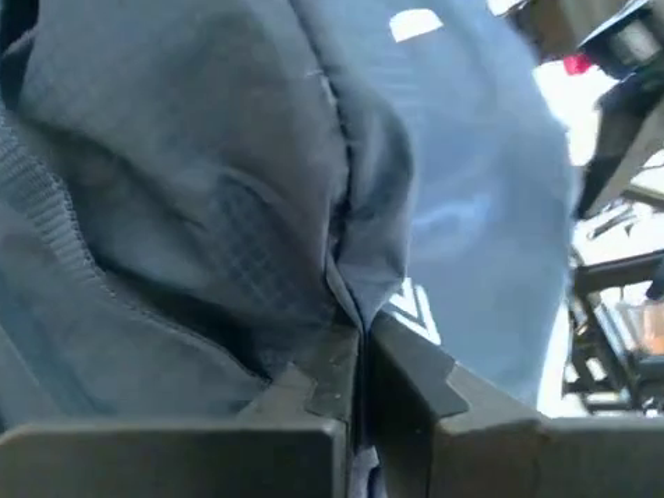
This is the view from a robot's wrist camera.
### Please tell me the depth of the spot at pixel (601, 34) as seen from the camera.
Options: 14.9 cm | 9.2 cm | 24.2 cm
24.2 cm

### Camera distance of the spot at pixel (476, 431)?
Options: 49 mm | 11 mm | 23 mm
49 mm

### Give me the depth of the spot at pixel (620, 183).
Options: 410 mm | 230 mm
230 mm

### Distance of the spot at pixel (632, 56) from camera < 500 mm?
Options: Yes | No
Yes

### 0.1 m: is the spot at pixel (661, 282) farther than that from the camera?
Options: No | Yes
Yes

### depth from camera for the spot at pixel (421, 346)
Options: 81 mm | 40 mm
81 mm

